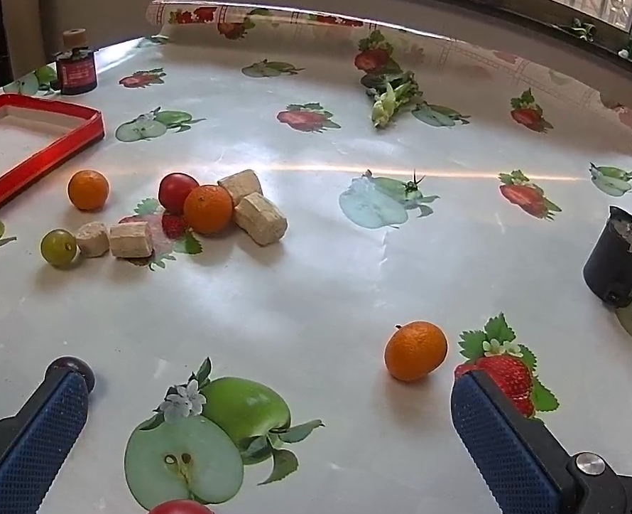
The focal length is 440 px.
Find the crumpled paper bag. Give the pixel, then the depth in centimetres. Not in view.
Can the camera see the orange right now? Yes.
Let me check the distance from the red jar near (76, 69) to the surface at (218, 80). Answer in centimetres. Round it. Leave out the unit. 21
